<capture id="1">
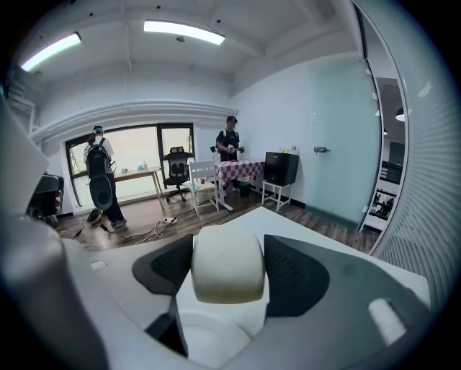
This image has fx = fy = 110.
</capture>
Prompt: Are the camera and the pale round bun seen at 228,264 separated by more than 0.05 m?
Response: yes

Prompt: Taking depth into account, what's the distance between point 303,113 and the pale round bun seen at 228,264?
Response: 2.07 m

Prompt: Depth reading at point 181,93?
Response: 2.05 m

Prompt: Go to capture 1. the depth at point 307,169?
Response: 1.53 m

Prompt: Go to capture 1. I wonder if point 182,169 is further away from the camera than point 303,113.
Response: yes

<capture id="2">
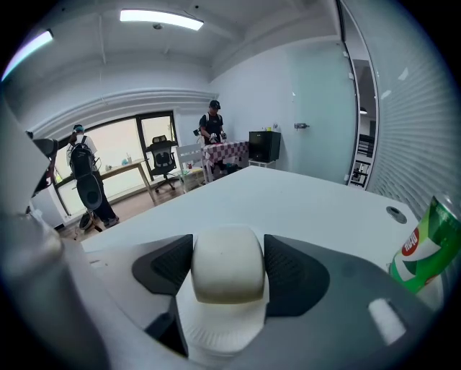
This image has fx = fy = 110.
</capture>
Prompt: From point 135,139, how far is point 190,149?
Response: 1.93 m

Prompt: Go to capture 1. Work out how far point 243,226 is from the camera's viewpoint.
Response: 0.32 m

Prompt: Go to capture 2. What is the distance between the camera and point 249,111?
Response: 1.98 m

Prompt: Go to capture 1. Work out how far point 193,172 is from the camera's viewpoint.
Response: 1.42 m

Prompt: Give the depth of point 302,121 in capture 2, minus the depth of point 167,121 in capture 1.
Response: -0.90 m

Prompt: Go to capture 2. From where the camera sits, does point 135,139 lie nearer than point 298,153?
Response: no

